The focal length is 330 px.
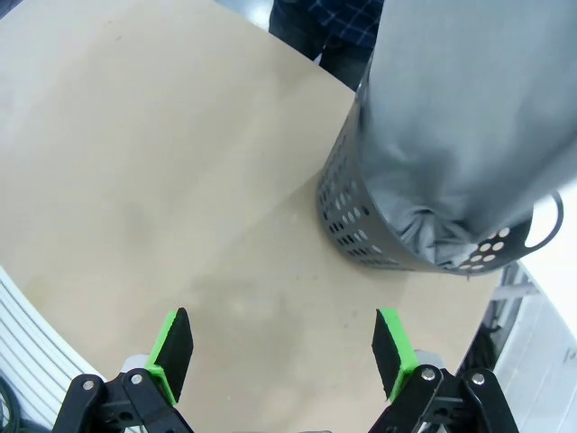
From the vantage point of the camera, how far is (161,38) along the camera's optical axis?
48.1cm

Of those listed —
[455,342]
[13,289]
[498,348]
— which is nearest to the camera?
[13,289]

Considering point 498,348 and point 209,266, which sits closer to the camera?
point 209,266

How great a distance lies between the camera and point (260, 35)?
20.59 inches

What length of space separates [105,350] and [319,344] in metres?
0.294

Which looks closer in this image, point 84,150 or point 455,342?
point 84,150

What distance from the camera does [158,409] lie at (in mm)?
75

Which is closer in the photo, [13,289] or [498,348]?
[13,289]

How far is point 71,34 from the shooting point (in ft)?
1.460

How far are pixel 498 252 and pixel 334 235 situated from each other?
0.215m

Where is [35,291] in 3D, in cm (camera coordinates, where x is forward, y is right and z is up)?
(35.6, -35.7, -9.3)

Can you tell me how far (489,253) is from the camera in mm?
344

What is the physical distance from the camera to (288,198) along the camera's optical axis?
467 millimetres

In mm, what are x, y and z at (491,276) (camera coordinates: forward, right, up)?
(524, 378, -95)

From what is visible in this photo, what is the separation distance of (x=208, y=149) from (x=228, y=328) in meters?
0.253

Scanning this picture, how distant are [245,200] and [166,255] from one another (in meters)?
0.133

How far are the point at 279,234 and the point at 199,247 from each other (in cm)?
11.0

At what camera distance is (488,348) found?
4.363ft

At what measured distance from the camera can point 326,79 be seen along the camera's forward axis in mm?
530

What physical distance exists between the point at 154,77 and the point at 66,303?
14.59 inches

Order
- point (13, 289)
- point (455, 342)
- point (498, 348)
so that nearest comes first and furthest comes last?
point (13, 289) < point (455, 342) < point (498, 348)

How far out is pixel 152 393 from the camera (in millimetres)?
80

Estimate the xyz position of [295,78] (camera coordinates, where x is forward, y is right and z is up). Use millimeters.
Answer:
(516, 11, 249)
